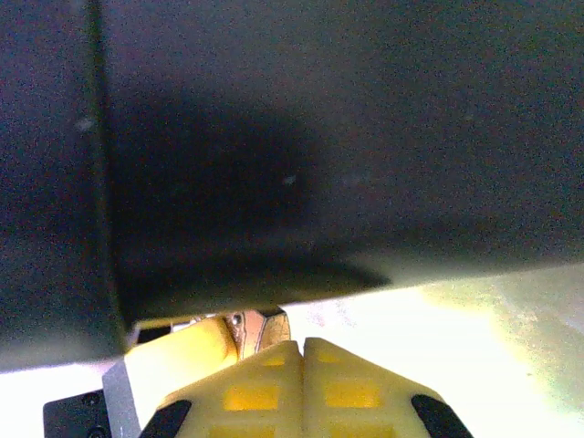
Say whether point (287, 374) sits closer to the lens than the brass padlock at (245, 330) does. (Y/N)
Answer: Y
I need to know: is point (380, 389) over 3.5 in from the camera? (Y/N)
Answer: N
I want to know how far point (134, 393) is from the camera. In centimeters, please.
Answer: 10.7 cm
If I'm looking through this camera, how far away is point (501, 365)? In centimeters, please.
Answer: 8.8 cm
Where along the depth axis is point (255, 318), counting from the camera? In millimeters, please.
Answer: 100 mm
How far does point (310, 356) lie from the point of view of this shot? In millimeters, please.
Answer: 80 mm
